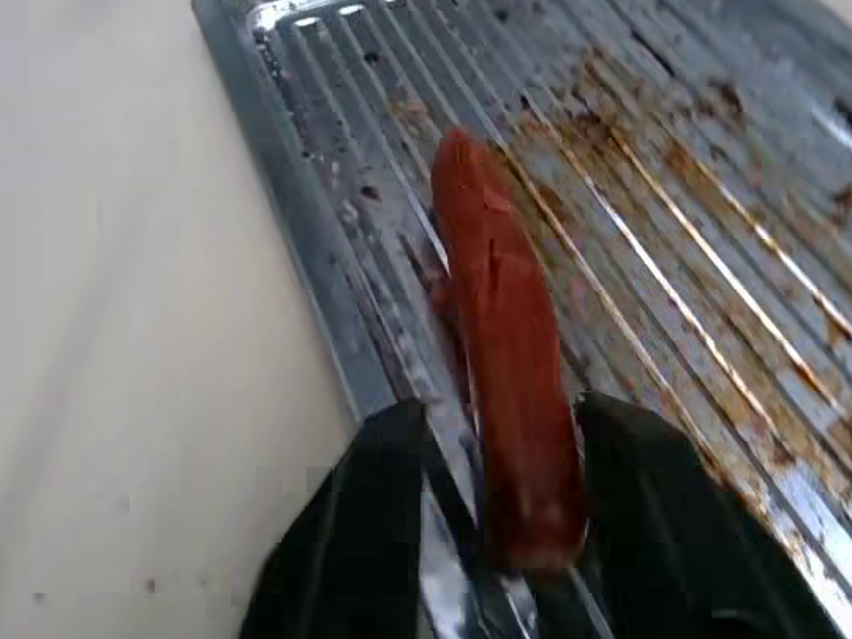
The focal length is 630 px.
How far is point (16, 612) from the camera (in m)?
0.111
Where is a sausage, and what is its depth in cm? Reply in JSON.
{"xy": [535, 500], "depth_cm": 9.0}
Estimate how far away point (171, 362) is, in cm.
13.3
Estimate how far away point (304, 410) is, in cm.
12.6
